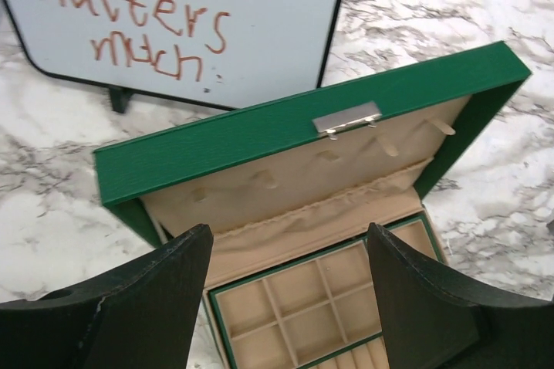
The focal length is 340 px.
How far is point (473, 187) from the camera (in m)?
0.412
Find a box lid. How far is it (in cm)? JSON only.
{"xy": [468, 80], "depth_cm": 17.8}
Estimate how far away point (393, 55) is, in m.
0.437
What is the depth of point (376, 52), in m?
0.435
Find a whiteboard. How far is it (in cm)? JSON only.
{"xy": [218, 53], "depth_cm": 32.2}
